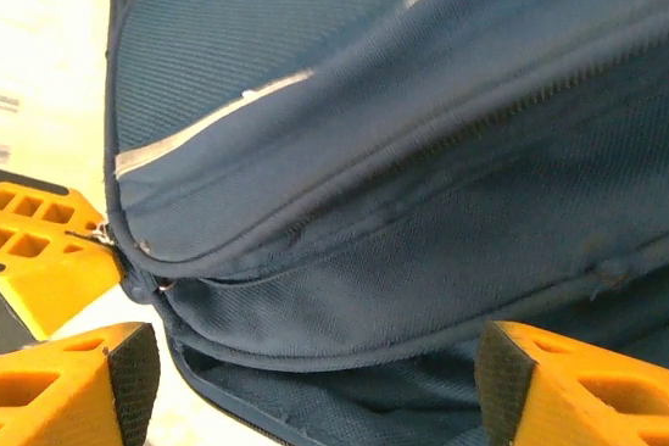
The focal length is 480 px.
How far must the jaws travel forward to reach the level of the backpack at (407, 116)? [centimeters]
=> 3.7cm
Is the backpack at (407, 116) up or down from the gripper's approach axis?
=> up
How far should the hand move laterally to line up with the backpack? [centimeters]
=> right by 1.9cm
